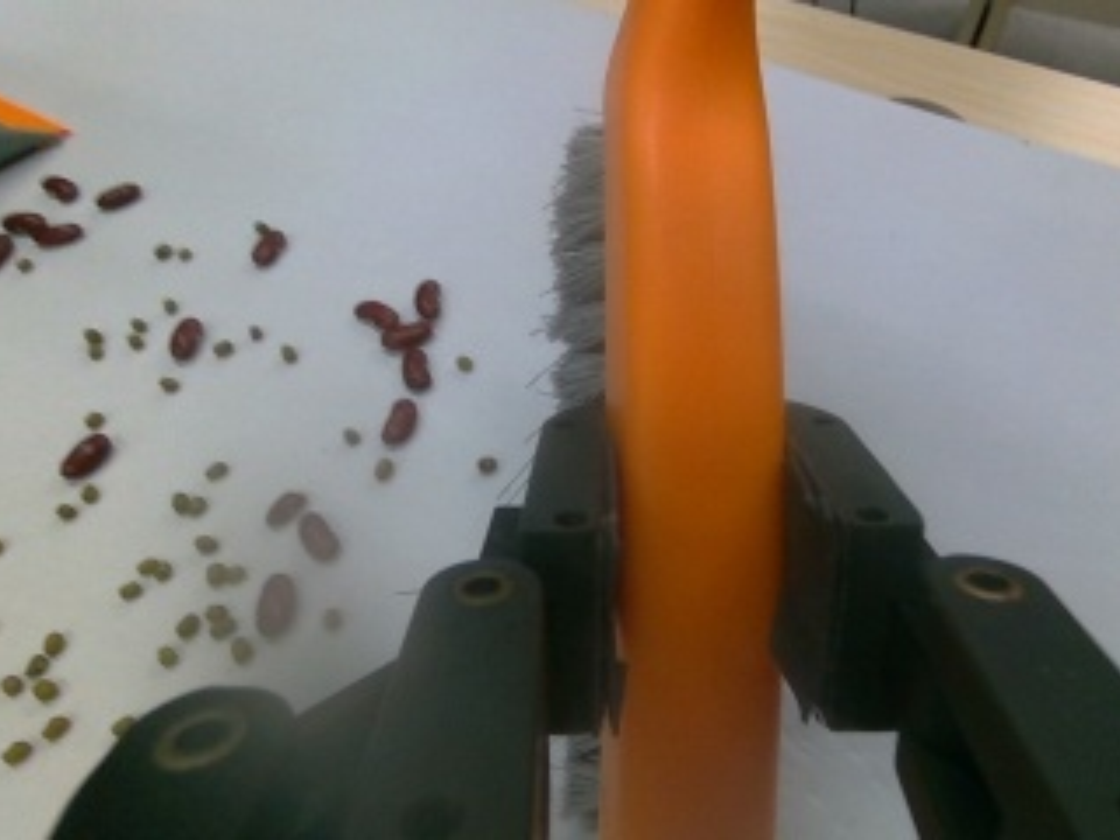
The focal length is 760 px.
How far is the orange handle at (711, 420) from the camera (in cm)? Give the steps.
Physical size ≈ 2.0 cm
Endpoints: (611, 419), (782, 421)
Size in the image = √((782 − 611)² + (421 − 419)²) = 171 px
Distance from the camera = focal length × physical size / size in the image = 760 × 2.0 / 171 = 8.9 cm
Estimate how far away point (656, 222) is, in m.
0.085
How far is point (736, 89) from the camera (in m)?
0.089
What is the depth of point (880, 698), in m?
0.077
